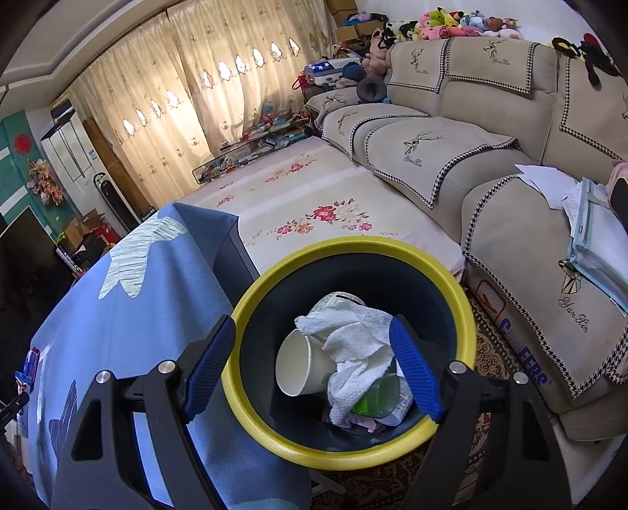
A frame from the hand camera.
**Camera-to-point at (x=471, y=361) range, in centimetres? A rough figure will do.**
14 cm

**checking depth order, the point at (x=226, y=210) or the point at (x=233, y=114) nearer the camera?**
the point at (x=226, y=210)

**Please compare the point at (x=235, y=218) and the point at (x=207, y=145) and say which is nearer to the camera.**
the point at (x=235, y=218)

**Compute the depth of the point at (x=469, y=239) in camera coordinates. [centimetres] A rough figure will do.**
62 cm

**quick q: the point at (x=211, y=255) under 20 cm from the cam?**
no

